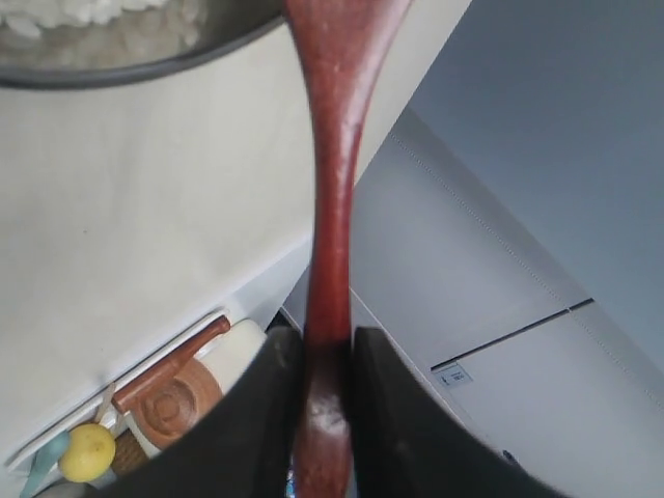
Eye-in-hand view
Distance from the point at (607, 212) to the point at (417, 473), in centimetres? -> about 79.9 centimetres
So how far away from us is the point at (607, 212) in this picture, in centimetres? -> about 75.6 centimetres
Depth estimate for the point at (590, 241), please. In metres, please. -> about 0.807 metres
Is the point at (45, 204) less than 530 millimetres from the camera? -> yes
